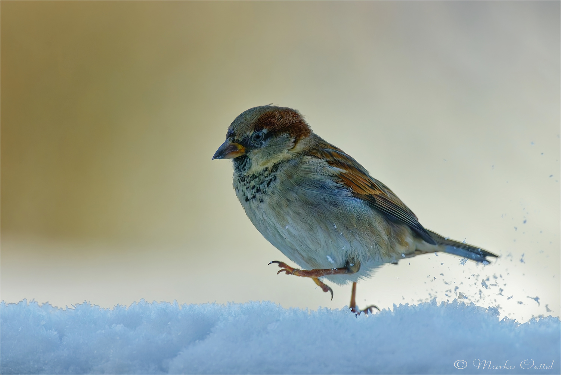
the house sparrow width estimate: 2.4 inches
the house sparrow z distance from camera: 10.9 inches
